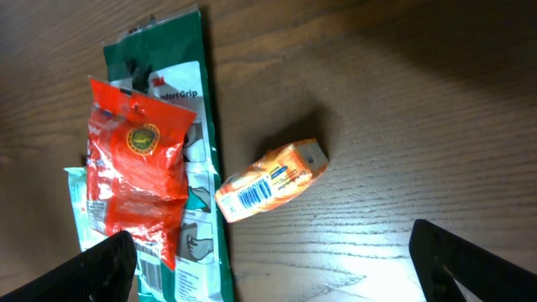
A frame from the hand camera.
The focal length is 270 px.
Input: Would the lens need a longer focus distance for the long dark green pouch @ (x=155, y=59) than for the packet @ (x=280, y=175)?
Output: yes
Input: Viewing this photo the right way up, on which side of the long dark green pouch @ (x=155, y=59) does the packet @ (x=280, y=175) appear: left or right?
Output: right
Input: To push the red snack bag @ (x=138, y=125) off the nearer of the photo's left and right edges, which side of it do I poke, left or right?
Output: right
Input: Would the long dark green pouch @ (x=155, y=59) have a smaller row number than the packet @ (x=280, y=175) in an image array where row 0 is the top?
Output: yes
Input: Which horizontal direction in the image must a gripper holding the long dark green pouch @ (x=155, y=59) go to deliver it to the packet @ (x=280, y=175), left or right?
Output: right
